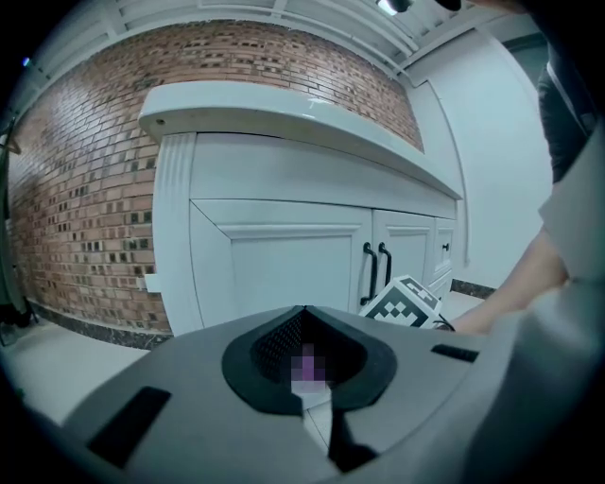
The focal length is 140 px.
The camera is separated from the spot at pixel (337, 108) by 158 millimeters.
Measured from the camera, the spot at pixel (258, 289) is 185 millimeters away.
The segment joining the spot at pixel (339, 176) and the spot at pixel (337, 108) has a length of 103 millimeters.
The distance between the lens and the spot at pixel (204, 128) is 130 millimeters.
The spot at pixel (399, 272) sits 299 millimeters from the camera.
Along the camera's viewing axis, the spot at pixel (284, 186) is 185 millimeters out.
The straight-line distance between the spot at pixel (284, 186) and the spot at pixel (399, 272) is 319 millimeters.
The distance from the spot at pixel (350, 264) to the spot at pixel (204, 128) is 295 millimeters.
